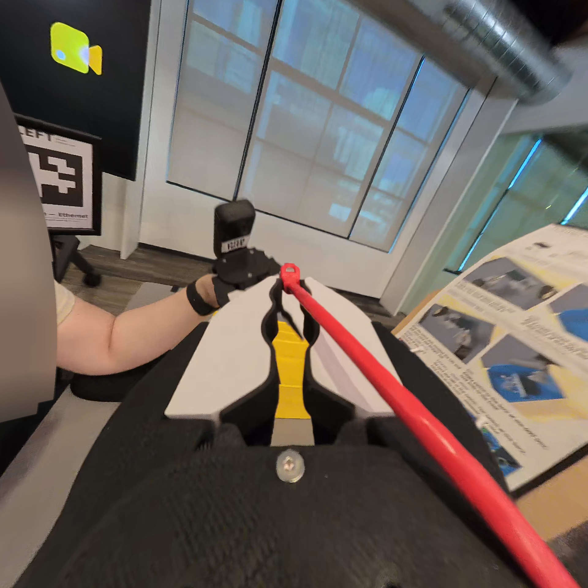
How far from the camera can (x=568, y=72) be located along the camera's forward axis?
223.3 cm

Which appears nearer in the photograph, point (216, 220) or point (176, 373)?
point (176, 373)

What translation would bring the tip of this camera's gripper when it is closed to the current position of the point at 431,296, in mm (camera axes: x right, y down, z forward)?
(288, 12, 369)

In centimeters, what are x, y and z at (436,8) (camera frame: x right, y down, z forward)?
(108.5, -217.5, 188.1)

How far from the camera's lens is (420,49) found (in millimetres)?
2523

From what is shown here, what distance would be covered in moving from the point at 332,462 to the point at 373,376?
0.024 metres

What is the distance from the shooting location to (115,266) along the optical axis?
222.1 centimetres

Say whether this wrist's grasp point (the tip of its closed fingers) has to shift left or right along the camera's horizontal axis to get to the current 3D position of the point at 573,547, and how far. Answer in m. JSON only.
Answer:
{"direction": "right", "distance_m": 0.846}

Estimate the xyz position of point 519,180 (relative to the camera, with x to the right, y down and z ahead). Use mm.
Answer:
(3256, -1640, 3566)

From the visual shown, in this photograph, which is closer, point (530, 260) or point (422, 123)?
point (530, 260)

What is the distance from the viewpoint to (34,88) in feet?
3.399

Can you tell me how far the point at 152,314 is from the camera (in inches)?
17.52

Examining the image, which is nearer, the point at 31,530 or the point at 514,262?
the point at 31,530

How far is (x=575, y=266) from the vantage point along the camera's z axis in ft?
1.256

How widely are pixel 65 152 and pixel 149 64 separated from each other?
207.8cm

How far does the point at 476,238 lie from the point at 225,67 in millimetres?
4039

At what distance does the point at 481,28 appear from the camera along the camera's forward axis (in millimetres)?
1969

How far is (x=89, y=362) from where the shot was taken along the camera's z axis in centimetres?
41.1

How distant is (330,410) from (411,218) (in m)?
3.806

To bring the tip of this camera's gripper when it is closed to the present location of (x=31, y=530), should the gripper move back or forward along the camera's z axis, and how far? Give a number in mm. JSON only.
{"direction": "forward", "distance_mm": 120}

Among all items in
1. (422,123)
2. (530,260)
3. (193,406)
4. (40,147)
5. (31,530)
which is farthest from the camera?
(422,123)

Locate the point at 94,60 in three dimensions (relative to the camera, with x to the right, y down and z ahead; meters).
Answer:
(-0.838, -0.981, 1.036)

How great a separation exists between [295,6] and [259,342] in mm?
3360

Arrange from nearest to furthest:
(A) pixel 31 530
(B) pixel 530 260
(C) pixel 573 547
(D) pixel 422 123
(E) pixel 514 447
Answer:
(A) pixel 31 530, (E) pixel 514 447, (B) pixel 530 260, (C) pixel 573 547, (D) pixel 422 123

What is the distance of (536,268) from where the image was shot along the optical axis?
16.23 inches

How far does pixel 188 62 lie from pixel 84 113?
5.573ft

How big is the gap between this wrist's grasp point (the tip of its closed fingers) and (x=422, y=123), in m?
3.737
